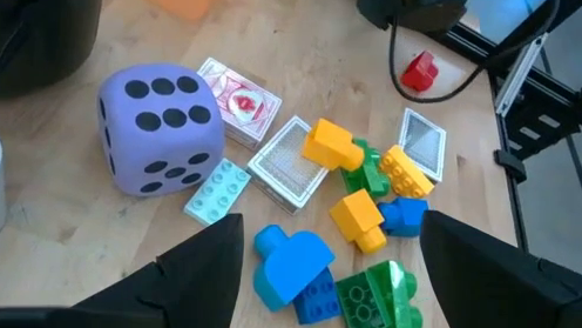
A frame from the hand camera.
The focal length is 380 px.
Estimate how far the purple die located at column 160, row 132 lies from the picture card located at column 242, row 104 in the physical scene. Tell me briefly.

Just about 135 mm.

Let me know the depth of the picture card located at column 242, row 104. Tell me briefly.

388 mm, roughly.

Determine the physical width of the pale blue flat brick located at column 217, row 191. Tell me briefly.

roughly 31 mm

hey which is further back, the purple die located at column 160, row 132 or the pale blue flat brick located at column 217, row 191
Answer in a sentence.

The farther one is the pale blue flat brick.

